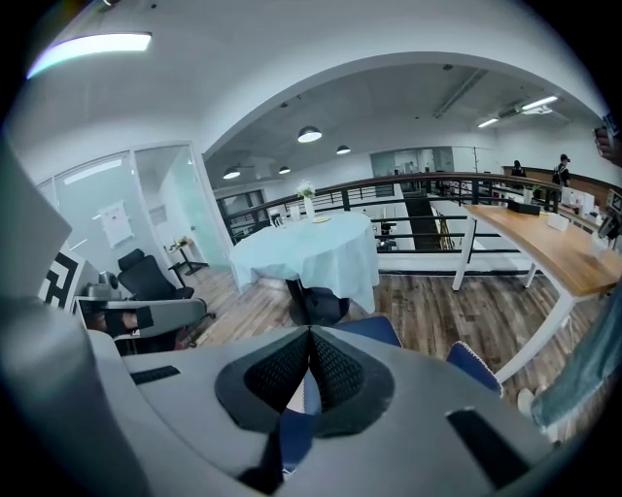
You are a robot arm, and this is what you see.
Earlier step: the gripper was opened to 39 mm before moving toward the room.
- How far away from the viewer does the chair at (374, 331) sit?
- Roughly 0.56 m from the viewpoint.
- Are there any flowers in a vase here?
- Yes, there is a vase of flowers on the round table.
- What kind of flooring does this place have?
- Wood-look planks
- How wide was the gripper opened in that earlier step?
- 39 mm
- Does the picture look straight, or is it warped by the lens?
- Warped, with dark fisheye corners
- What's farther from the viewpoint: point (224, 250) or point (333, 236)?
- It would be point (224, 250).
